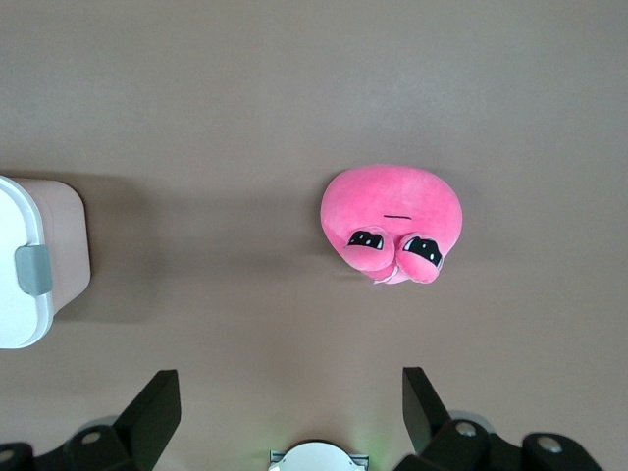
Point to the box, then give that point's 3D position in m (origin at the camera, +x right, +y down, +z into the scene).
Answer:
(59, 245), at (-0.363, 0.012, 0.531)

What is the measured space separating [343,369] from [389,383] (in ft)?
0.280

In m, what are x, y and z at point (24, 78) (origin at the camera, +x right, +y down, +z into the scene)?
(-0.444, -0.240, 0.572)

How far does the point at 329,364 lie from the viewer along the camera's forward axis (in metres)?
0.675

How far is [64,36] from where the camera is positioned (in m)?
0.555

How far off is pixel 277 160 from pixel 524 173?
1.245 ft

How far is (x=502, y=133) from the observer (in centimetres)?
56.4

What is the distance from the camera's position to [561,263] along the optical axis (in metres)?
0.609

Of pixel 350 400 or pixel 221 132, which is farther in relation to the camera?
pixel 350 400

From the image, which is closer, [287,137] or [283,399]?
[287,137]

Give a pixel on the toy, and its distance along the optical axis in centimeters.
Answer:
(392, 219), 46.5 centimeters

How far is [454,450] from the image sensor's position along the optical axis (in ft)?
0.313

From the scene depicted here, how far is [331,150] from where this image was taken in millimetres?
582

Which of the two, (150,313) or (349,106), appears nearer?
(349,106)

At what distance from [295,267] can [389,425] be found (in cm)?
35.2

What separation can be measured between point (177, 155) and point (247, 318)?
294 mm

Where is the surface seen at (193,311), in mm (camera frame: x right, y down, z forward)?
(-213, 130, 660)

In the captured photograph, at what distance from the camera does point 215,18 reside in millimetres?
541

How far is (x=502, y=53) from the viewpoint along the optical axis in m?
0.536
